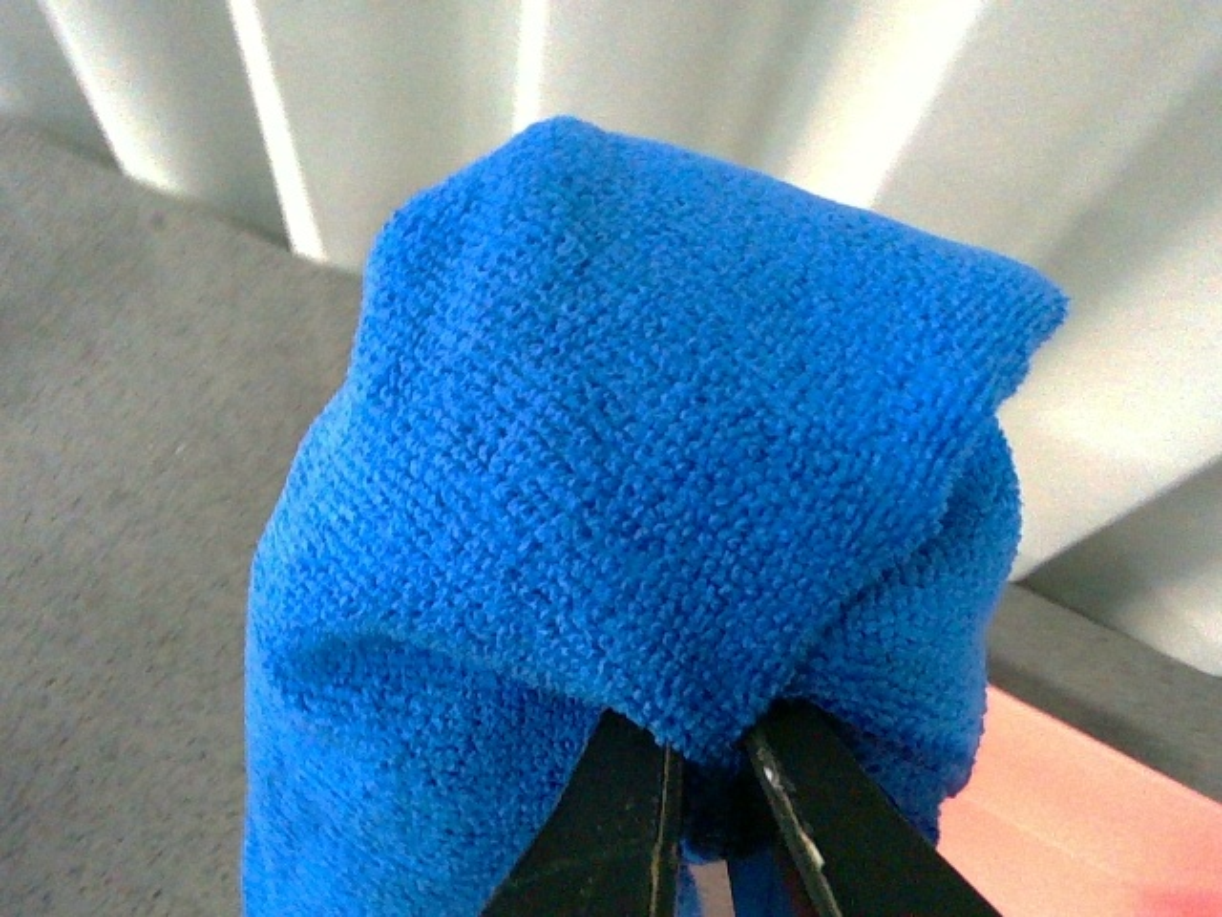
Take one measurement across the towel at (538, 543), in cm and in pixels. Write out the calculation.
Real size ≈ 8.6 cm
Edges: (283, 492), (984, 634)
Apparent size = sqrt((984 - 283)^2 + (634 - 492)^2) = 715 px
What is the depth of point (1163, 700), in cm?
44.0
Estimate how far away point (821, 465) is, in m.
0.078
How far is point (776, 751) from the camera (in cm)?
7.5
